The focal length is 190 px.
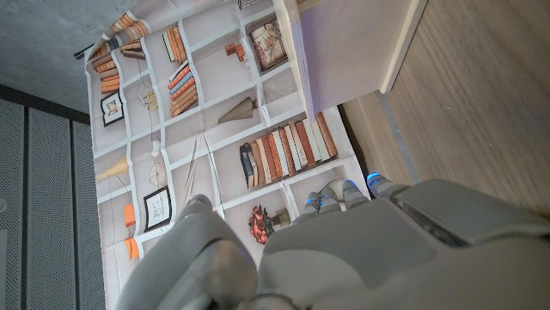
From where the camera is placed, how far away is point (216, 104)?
2.026ft

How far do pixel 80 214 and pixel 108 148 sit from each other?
781mm

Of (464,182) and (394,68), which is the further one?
(394,68)

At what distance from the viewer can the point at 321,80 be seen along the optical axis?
20.6 centimetres

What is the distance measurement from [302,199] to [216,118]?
35.0cm

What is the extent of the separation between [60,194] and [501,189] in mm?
1688

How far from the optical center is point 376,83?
234mm

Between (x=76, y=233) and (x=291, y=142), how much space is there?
54.35 inches

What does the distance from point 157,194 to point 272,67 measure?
0.512 meters

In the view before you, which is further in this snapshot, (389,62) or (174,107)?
(174,107)

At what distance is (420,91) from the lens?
192 millimetres

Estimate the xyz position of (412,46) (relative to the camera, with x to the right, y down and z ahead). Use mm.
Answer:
(132, -104, 183)

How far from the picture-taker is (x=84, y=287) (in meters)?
1.063

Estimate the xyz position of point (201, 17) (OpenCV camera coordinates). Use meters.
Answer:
(-0.258, -0.467, 0.659)

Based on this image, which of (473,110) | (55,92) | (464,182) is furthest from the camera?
(55,92)

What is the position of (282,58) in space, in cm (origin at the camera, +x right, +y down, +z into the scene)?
(1.9, -29.1, 57.1)

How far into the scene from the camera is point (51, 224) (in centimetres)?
101.9

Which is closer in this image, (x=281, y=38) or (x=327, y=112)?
(x=327, y=112)

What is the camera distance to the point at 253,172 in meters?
0.535

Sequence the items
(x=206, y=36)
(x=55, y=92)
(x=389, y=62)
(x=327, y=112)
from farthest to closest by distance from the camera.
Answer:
(x=55, y=92), (x=206, y=36), (x=327, y=112), (x=389, y=62)

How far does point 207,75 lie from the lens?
0.641 m

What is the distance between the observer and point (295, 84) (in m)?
0.540

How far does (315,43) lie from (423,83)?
0.112 meters
